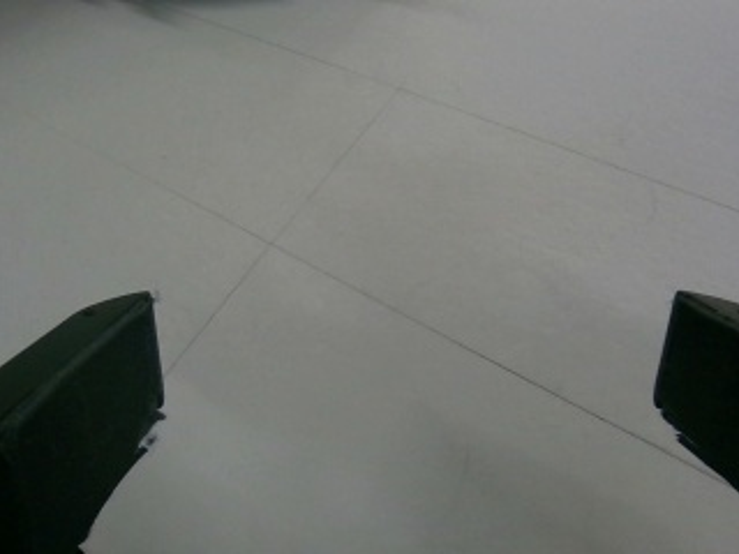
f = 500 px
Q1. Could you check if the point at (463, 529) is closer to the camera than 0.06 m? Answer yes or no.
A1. No.

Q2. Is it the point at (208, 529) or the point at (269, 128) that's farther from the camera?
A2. The point at (269, 128).

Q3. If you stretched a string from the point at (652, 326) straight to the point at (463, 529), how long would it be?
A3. About 0.087 m.

